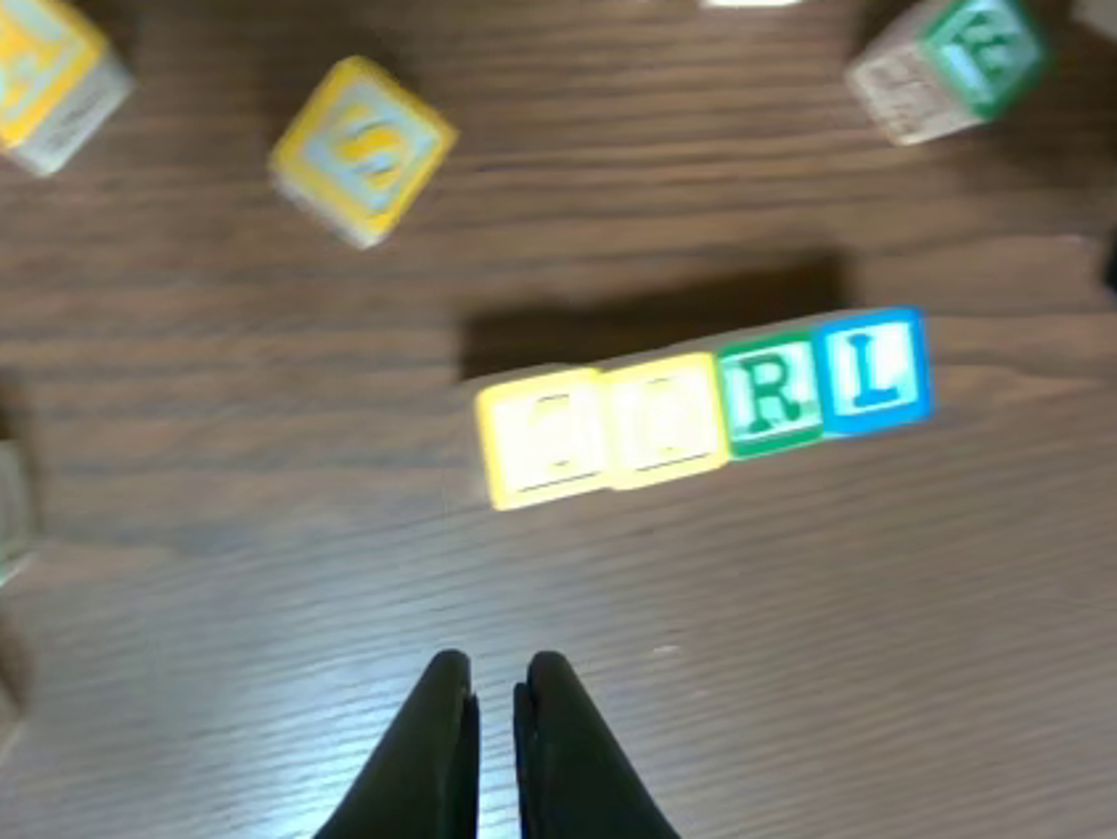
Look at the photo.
How wide is the yellow cube at (363,146) from the gripper's point of view?
[1] 10 mm [2] 17 mm [3] 31 mm
3

Could you estimate how far the yellow cube at (363,146) is from the camera?
[1] 599 mm [2] 1053 mm [3] 194 mm [4] 341 mm
3

